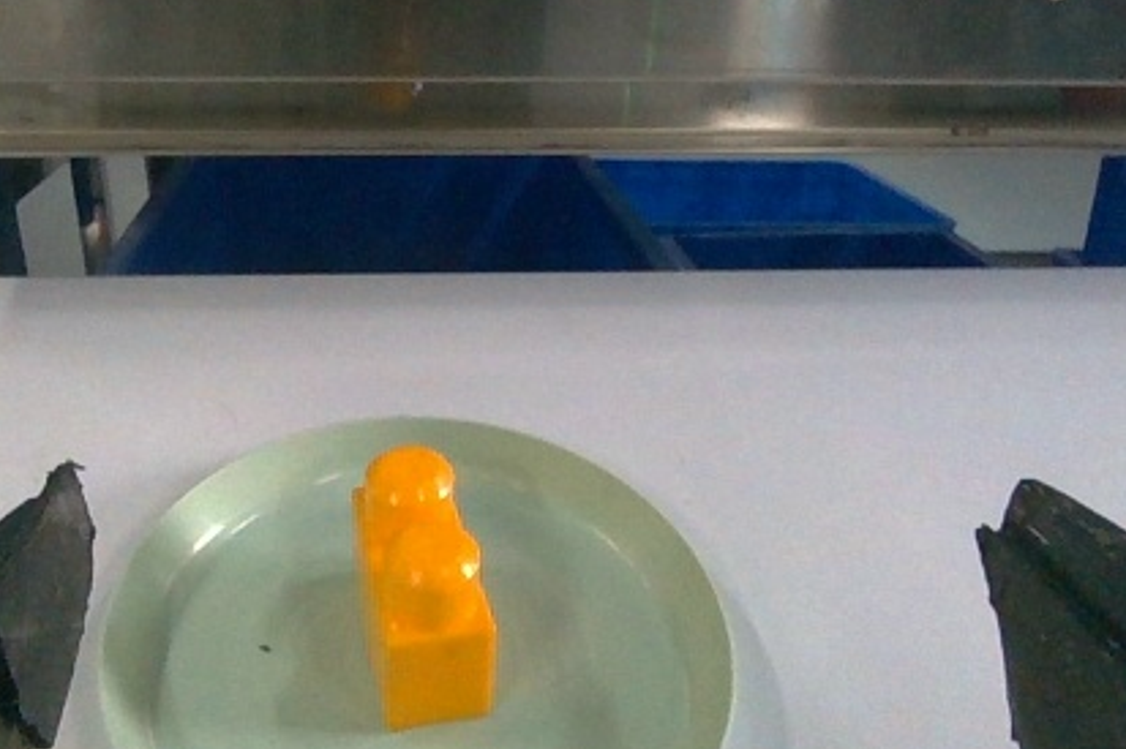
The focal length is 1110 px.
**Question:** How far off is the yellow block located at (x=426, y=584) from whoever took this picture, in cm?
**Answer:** Its depth is about 28.3 cm.

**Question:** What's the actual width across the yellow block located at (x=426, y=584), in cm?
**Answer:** 3.3 cm wide.

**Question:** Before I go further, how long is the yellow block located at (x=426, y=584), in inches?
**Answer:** Estimated 3.0 in.

